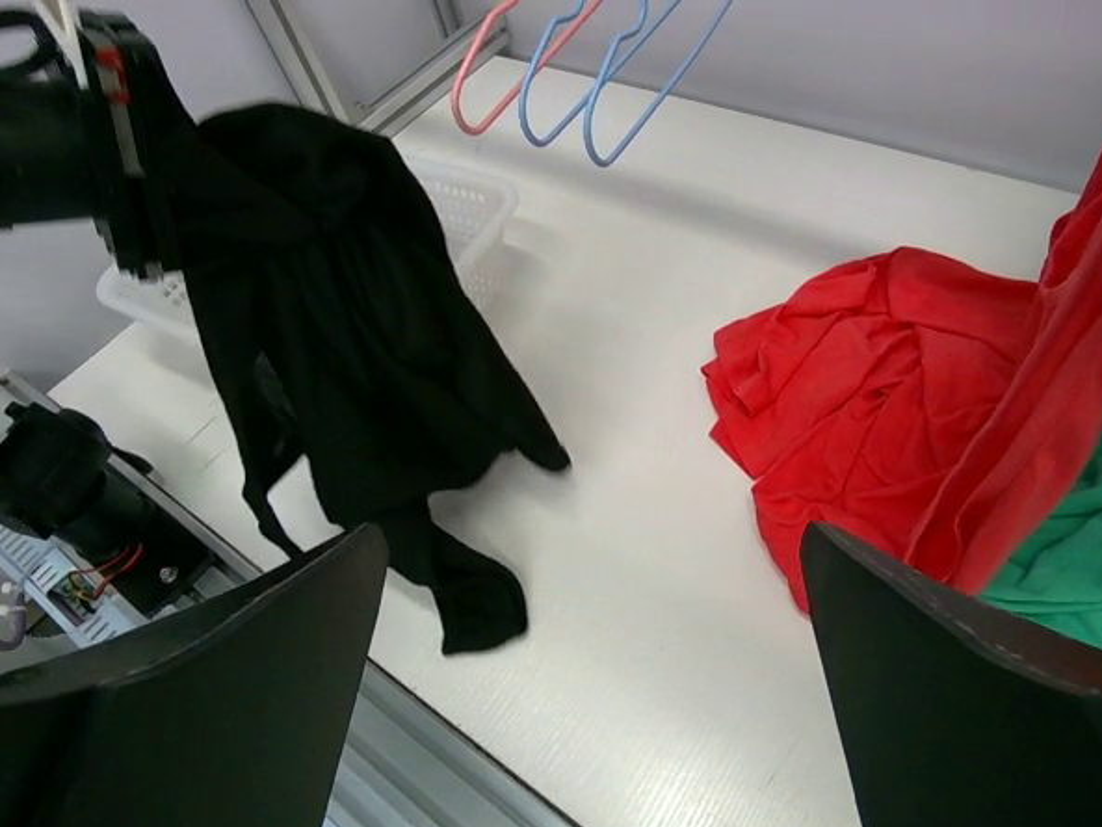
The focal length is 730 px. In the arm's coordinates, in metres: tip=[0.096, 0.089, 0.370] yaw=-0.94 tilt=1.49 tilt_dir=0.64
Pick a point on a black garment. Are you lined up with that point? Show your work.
Black garment: at (354, 357)
Spot straight below the gripper: (685, 813)
Gap right in the image: about -0.160 m
Gap up in the image: about 0.208 m
Image right, in the arm's axes = (cos(yaw), sin(yaw)) = (cos(-0.94), sin(-0.94)) = (0.590, -0.808)
Image up, in the arm's axes = (-sin(yaw), cos(yaw)) = (0.808, 0.590)
Move = gap right * image right + gap up * image up = -0.160 * (0.590, -0.808) + 0.208 * (0.808, 0.590) = (0.074, 0.252) m
Goal = tip + move = (0.096, 0.089) + (0.074, 0.252) = (0.170, 0.341) m
Distance to move = sqrt(0.074^2 + 0.252^2) = 0.263 m
Lined up (within 0.02 m)? 0.263 >= 0.02, so no
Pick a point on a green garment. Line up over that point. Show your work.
Green garment: at (1101, 575)
Spot straight below the gripper: (685, 813)
Gap right in the image: about 0.262 m
Gap up in the image: about 0.116 m
Image right, in the arm's axes = (cos(yaw), sin(yaw)) = (cos(-0.94), sin(-0.94)) = (0.590, -0.808)
Image up, in the arm's axes = (-sin(yaw), cos(yaw)) = (0.808, 0.590)
Move = gap right * image right + gap up * image up = 0.262 * (0.590, -0.808) + 0.116 * (0.808, 0.590) = (0.248, -0.143) m
Goal = tip + move = (0.096, 0.089) + (0.248, -0.143) = (0.344, -0.054) m
Distance to move = sqrt(0.248^2 + (-0.143)^2) = 0.286 m
Already lined up (within 0.02 m)? 0.286 >= 0.02, so no
